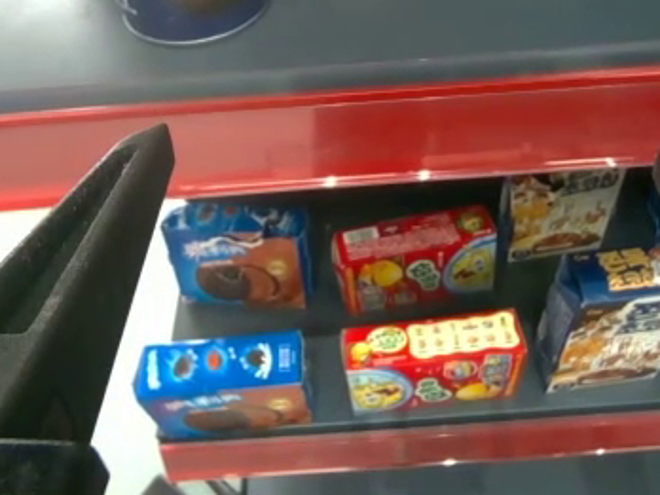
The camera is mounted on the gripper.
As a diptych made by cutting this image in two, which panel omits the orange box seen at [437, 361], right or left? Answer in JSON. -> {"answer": "left"}
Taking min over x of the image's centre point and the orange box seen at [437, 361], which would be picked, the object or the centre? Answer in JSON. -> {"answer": "the centre"}
